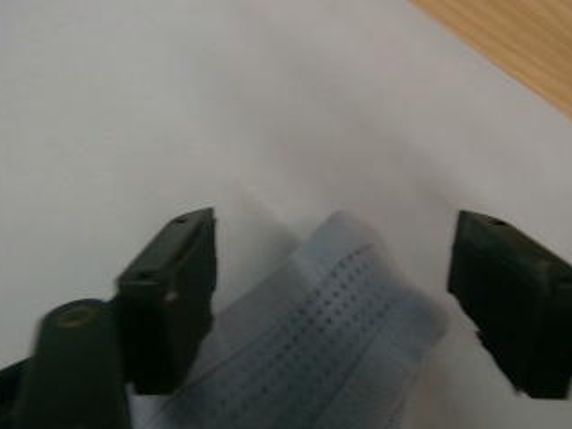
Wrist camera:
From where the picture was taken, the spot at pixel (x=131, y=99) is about 15.6 cm away.
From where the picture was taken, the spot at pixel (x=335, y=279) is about 11.0 cm away.
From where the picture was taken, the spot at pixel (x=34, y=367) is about 5.4 cm away.
